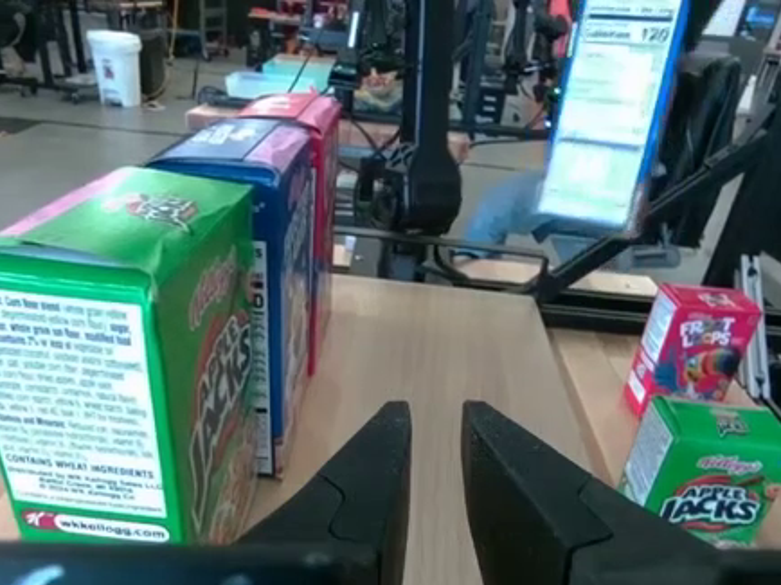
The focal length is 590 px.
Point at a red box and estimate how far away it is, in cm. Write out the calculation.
Location: (702, 323)
Edge pixels: (643, 337), (736, 370)
Apparent size = sqrt((736 - 643)**2 + (370 - 337)**2) = 99 px
Physical size ~ 8.4 cm
Distance from the camera = focal length * physical size / apparent size = 590 * 8.4 / 99 = 50.1 cm
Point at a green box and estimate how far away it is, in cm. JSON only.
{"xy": [715, 456], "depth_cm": 33.0}
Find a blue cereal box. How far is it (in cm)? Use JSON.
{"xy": [251, 152], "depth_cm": 18.6}
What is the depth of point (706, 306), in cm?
48.7
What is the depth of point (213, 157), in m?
0.175
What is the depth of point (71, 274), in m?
0.107
